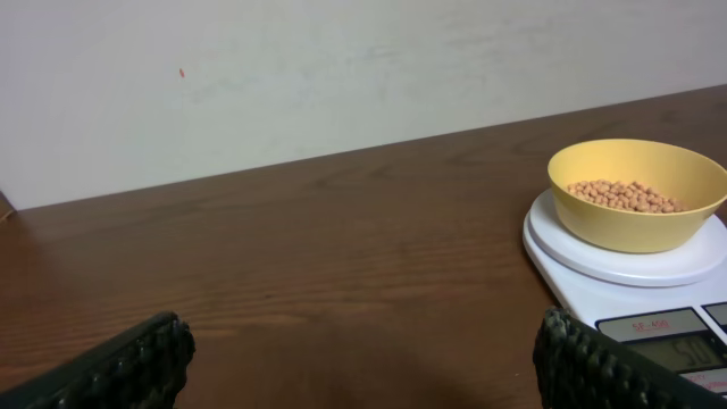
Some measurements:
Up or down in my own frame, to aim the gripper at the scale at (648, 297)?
Go down.
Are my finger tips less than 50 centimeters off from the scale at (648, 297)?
yep
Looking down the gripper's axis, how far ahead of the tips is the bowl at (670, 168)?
Estimated 22.2 centimeters.
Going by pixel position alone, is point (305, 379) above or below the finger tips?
In the photo, point (305, 379) is below the finger tips.
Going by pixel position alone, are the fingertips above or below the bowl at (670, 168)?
In the image, the fingertips are below the bowl at (670, 168).
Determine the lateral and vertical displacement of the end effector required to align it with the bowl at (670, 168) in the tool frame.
It's 25.8 centimeters to the right and 3.6 centimeters down in the gripper's frame.
